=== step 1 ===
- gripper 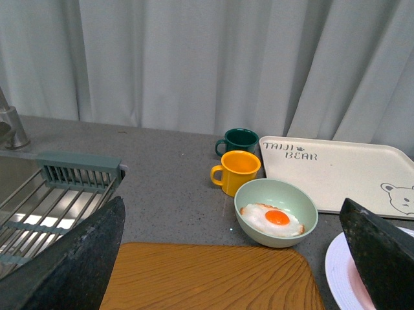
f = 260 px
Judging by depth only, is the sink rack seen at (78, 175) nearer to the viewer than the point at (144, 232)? no
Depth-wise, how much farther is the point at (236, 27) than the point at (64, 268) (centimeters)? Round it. ~51 cm
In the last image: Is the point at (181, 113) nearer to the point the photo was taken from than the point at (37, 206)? no
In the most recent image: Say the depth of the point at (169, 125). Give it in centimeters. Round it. ~73 cm
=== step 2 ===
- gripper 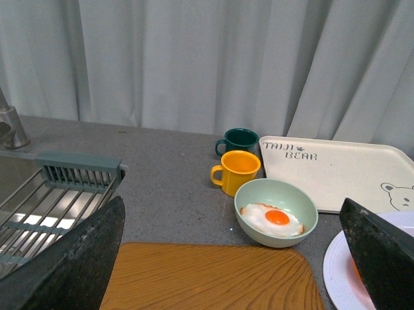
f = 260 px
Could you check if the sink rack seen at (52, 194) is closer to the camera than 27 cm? no
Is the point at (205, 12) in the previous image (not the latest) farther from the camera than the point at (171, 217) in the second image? yes
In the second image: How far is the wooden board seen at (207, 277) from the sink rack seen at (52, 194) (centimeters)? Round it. ~43 cm
